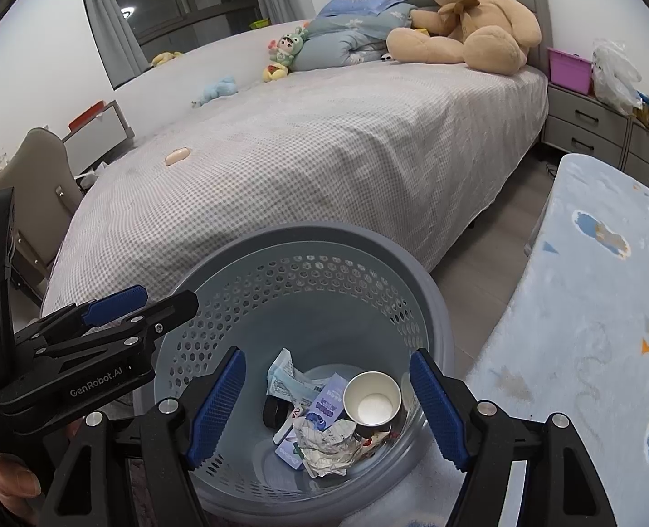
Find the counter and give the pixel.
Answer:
(600,293)

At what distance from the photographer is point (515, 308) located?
17.5 cm

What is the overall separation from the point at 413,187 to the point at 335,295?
261 mm

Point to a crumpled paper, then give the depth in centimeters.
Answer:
(328, 444), 27.2 centimeters

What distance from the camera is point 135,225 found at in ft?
0.944

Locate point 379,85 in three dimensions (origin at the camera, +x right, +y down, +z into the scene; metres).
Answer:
(0.113, -0.377, 0.495)

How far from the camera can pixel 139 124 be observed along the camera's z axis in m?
1.169

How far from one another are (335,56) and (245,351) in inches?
54.36

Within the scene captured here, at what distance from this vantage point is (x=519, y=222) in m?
0.804

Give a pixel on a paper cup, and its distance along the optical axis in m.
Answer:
(371,405), 0.316 m

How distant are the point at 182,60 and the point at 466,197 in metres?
1.674

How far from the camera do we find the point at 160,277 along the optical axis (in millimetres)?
272

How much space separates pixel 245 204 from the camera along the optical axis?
1.001 feet

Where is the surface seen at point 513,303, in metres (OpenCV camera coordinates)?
(0.148, 0.029, 0.180)

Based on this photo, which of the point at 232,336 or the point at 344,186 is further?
the point at 344,186

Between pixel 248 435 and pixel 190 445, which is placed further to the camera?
pixel 248 435

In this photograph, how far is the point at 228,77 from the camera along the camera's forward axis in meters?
1.278

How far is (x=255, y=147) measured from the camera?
0.350 metres

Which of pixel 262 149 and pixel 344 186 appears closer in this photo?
pixel 262 149

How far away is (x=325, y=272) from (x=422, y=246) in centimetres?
34.2
